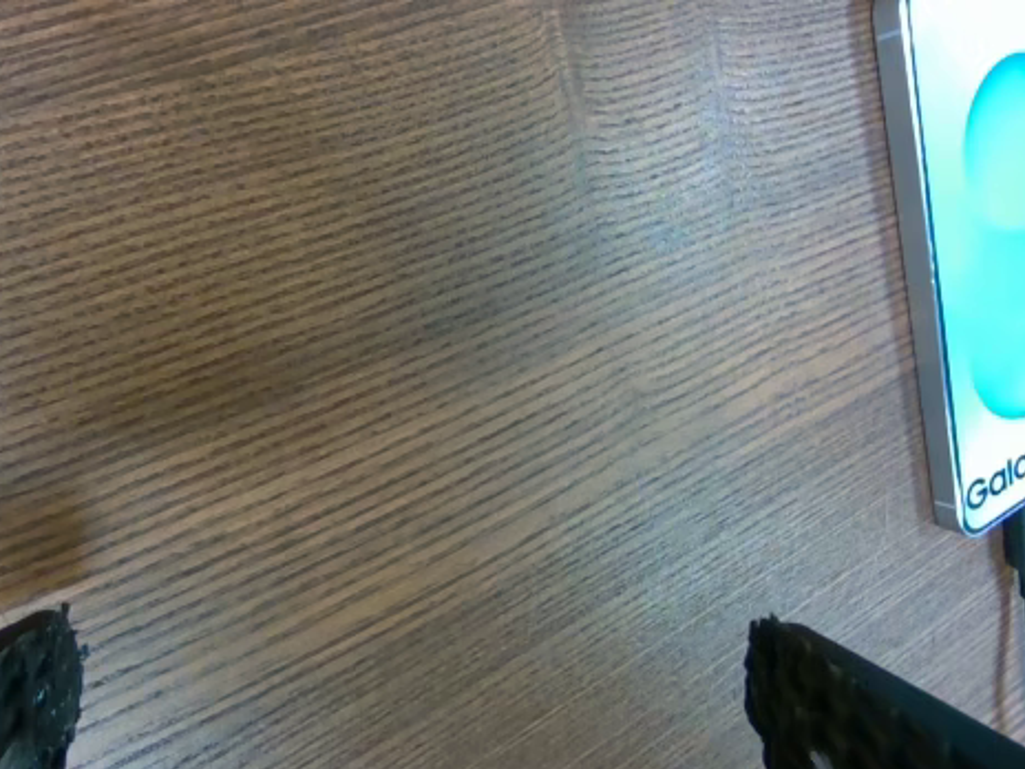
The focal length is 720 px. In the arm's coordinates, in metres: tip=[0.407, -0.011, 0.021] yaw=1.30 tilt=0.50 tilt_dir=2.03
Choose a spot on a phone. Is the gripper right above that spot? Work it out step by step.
Phone: pixel (988, 62)
Going straight down, the gripper lands at: (346, 563)
Gap right in the image ≈ 0.156 m
Gap up in the image ≈ 0.104 m
Image right, in the arm's axes = (cos(yaw), sin(yaw)) = (cos(1.30), sin(1.30)) = (0.267, 0.964)
Image up, in the arm's axes = (-sin(yaw), cos(yaw)) = (-0.964, 0.267)
Move = gap right * image right + gap up * image up = 0.156 * (0.267, 0.964) + 0.104 * (-0.964, 0.267) = (-0.059, 0.178) m
New position = tip + move = (0.407, -0.011) + (-0.059, 0.178) = (0.348, 0.167) m
Length of the move = sqrt((-0.059)^2 + 0.178^2) = 0.188 m
Lined up (within 0.02 m)? 0.188 >= 0.02, so no
